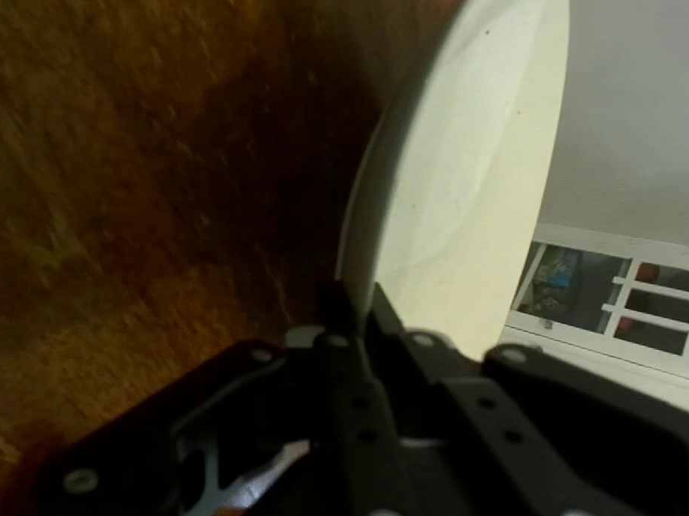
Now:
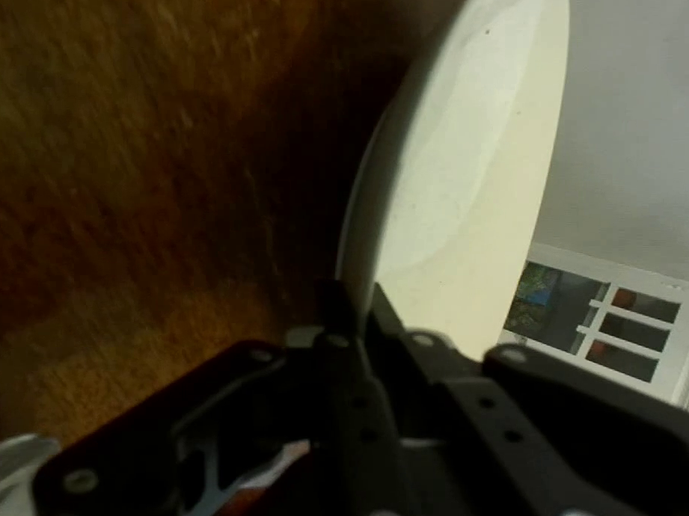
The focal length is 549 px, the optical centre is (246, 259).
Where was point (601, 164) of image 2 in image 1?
[608, 142]
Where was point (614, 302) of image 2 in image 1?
[638, 277]
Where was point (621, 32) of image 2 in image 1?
[613, 12]
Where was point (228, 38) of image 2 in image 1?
[229, 151]
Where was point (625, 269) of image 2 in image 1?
[646, 243]
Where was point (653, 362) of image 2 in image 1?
[683, 334]
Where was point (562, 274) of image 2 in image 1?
[583, 253]
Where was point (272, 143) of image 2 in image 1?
[274, 221]
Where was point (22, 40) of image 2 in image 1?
[79, 198]
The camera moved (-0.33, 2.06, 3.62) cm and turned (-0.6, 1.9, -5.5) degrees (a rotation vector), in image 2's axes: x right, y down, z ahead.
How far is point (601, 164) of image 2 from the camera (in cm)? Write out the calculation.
In image 1: (608, 142)
Lens distortion: small
Corrected for the turn = (608, 142) rotated by (0.6, -1.9, 5.5) degrees = (593, 172)
Parallax in x = 593 - 601 = -8 px, too small to triangulate
Estimated depth ≈ 172.8 cm
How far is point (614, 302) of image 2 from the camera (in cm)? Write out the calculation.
In image 1: (638, 277)
Lens distortion: small
Corrected for the turn = (638, 277) rotated by (0.6, -1.9, 5.5) degrees = (608, 307)
Parallax in x = 608 - 614 = -6 px, too small to triangulate
Estimated depth ≈ 199.1 cm
